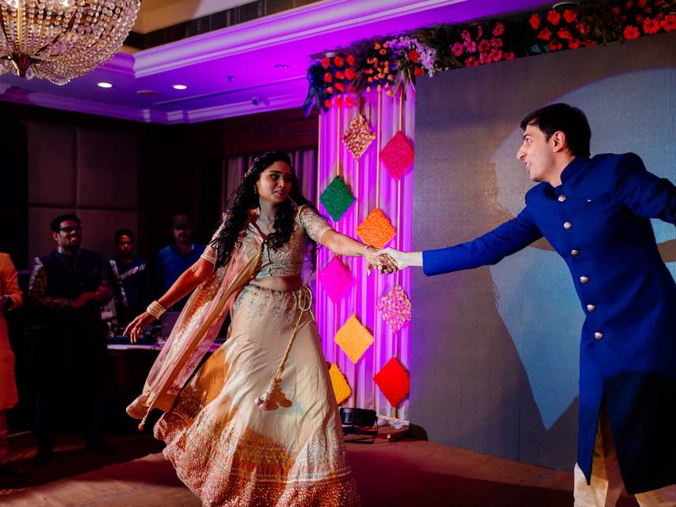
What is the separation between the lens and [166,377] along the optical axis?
3.20 m

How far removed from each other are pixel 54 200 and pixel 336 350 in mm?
3706

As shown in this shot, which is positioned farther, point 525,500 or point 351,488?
point 525,500

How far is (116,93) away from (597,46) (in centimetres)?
484

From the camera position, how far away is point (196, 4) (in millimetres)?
5710

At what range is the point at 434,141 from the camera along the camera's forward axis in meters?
4.83

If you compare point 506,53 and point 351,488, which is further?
point 506,53

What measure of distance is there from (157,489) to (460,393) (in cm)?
209

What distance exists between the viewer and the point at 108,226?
7735mm

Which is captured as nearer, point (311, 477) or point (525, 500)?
point (311, 477)

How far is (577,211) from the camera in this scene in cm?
233

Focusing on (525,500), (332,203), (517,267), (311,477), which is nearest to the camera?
(311,477)

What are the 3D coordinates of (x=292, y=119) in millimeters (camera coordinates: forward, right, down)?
(7113, -485, -1418)

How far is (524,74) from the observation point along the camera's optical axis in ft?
14.3

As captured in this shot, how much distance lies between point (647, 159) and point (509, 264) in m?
1.07

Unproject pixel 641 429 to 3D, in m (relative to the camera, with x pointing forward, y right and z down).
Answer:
(2.18, 0.99, 0.58)

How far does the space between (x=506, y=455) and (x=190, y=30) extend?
166 inches

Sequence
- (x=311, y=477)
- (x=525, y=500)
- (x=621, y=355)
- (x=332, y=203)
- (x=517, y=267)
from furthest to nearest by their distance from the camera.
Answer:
(x=332, y=203) > (x=517, y=267) > (x=525, y=500) > (x=311, y=477) > (x=621, y=355)

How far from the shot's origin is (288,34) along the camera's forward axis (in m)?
5.04

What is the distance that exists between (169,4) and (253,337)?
3992 millimetres

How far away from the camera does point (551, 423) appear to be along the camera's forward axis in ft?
13.8

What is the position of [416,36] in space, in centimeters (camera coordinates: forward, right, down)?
(488, 57, -158)

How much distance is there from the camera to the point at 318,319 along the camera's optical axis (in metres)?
5.74
